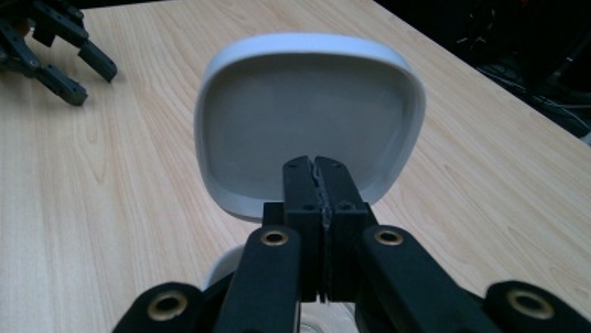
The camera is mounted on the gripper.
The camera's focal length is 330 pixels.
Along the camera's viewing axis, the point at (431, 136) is 14 inches out.
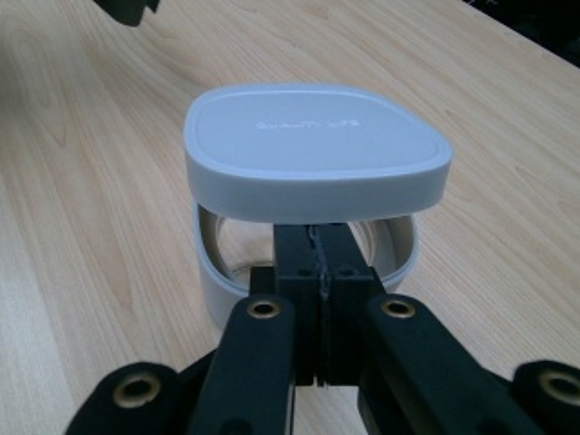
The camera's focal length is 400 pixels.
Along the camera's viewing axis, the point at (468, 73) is 15 inches out.
